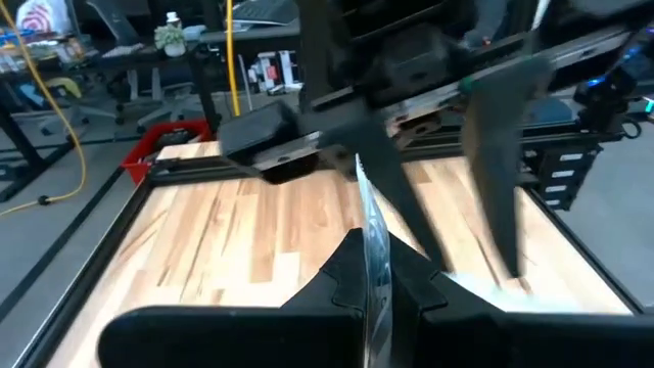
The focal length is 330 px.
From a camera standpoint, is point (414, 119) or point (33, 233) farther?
point (33, 233)

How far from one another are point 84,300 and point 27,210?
2390 millimetres

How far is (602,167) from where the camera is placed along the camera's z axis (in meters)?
1.812

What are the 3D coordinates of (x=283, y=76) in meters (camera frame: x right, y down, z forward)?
(-0.502, -1.198, 3.561)

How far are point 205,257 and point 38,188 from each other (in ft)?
8.835

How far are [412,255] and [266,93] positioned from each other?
3770 millimetres

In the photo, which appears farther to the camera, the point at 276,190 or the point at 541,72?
the point at 276,190

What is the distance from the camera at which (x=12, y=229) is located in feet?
6.683

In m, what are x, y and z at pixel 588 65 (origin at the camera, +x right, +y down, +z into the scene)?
(0.121, -0.057, 0.153)

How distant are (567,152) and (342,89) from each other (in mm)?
752

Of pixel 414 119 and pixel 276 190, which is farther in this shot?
pixel 276 190

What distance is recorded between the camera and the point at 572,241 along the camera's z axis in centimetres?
49.7

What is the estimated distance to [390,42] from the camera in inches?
5.60

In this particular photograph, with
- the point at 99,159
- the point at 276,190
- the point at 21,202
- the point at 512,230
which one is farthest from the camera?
the point at 99,159

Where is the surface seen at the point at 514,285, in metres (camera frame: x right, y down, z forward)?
(0.250, 0.133, 0.446)

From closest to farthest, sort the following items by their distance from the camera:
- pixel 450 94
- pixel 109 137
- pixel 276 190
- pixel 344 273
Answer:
pixel 344 273 < pixel 450 94 < pixel 276 190 < pixel 109 137

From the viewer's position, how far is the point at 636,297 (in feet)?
1.368

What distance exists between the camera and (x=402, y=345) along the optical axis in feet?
0.234

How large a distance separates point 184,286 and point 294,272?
0.541ft

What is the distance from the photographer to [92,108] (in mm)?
3269

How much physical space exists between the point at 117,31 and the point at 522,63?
3.104 metres

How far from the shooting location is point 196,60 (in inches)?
85.07

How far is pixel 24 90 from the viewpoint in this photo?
299.5 centimetres
